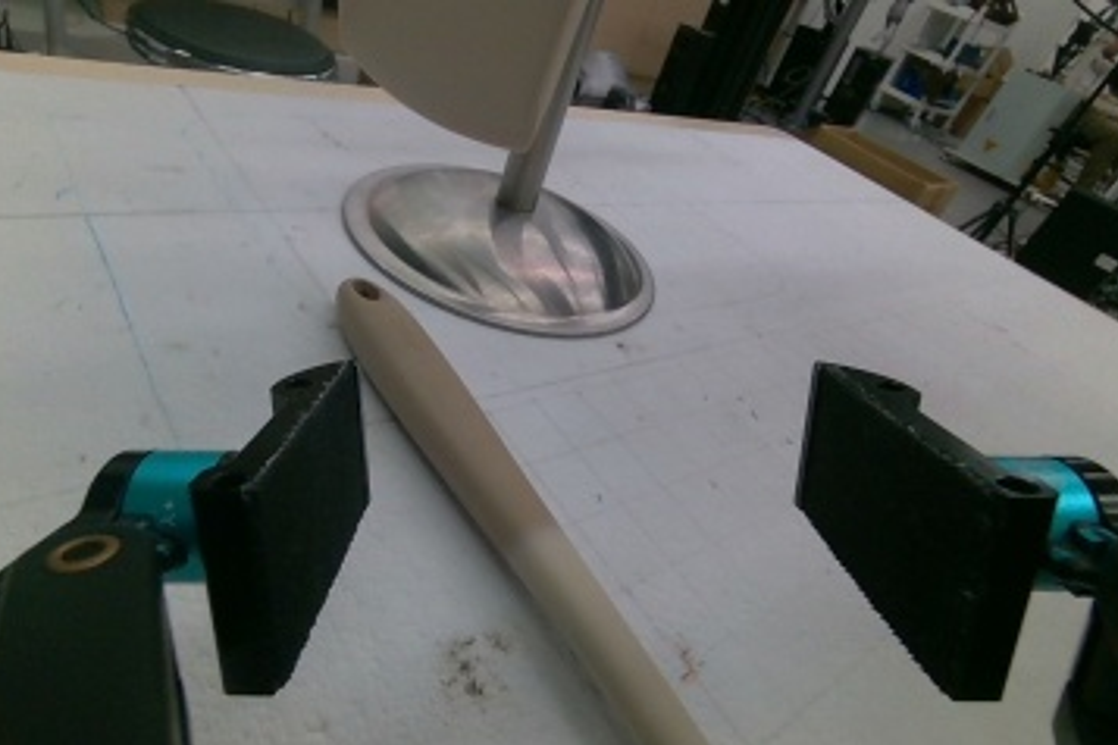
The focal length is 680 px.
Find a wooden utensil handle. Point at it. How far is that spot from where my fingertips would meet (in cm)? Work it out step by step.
Where the fingertips would meet: pixel (578, 419), depth ≈ 11.4 cm
Wooden utensil handle: pixel (405, 367), depth ≈ 20.4 cm
Ahead = object depth - fingertip depth = 20.4 - 11.4 = 9.0 cm
Right of the fingertips ≈ -4.4 cm
Down from the fingertips ≈ -1.0 cm
Distance = √(ahead² + right² + down²) = √(9.0² + (-4.4)² + (-1.0)²) = 10.1 cm
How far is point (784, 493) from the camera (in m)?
0.237
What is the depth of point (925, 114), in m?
4.127
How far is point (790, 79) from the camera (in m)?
3.508
